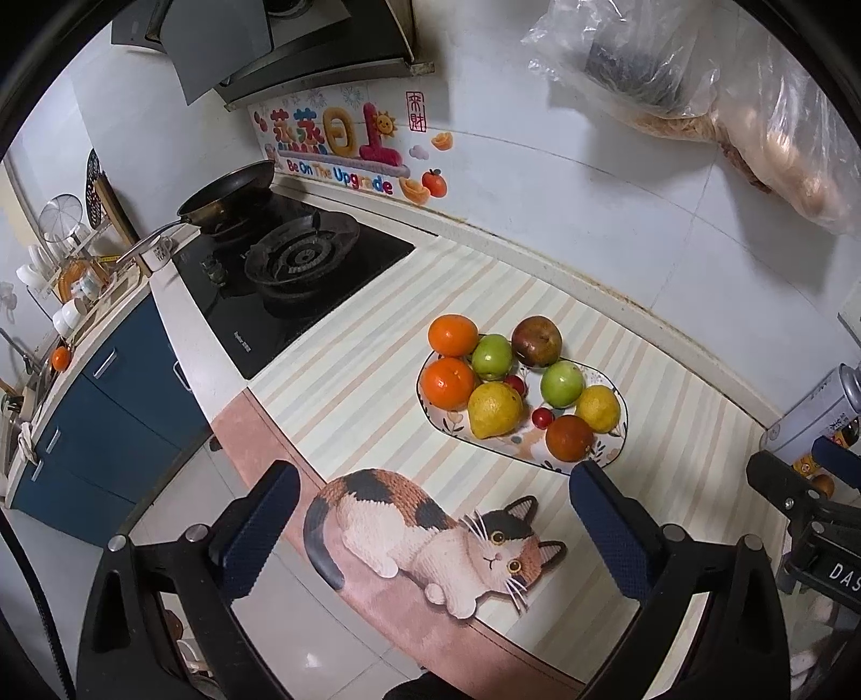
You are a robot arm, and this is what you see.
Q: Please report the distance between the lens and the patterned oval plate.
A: 14.8 inches
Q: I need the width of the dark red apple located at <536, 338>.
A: 2.4 inches
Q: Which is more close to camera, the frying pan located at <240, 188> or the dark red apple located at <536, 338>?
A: the dark red apple
